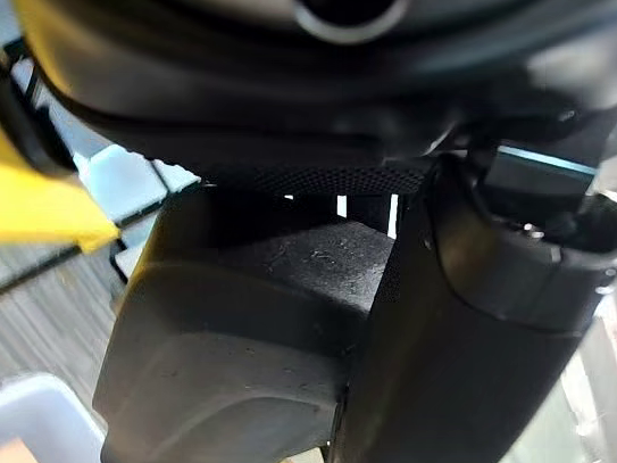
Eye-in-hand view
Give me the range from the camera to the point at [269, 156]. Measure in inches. 2.6 inches
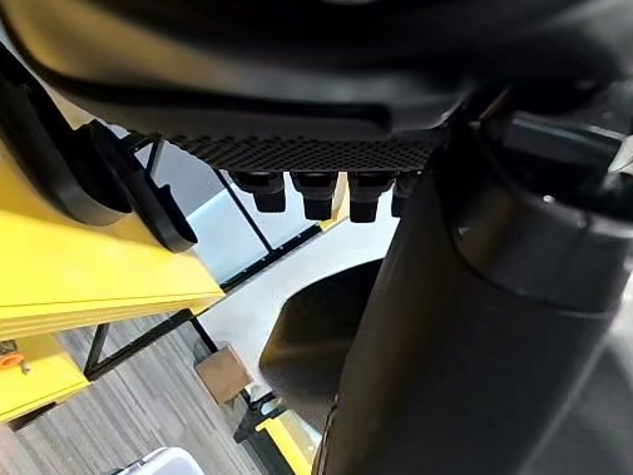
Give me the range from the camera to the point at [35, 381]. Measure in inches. 31.6 inches
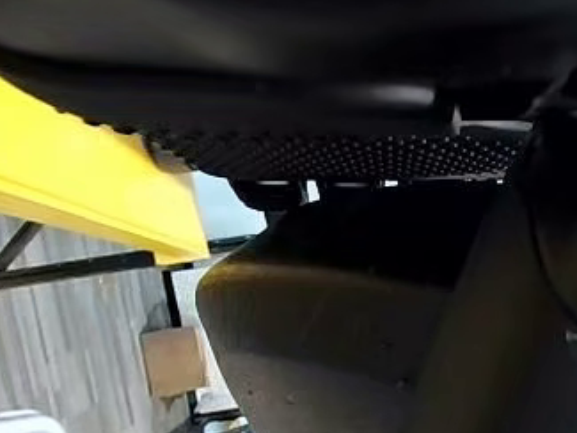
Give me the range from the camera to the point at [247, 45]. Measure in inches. 2.3 inches
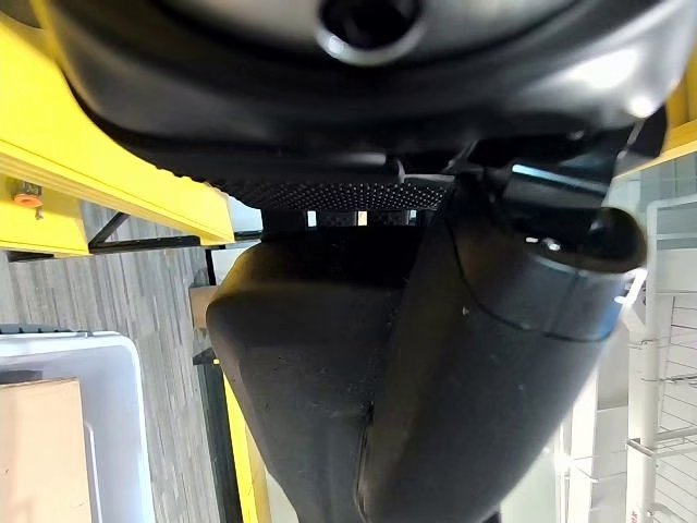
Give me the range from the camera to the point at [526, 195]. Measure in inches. 2.3 inches
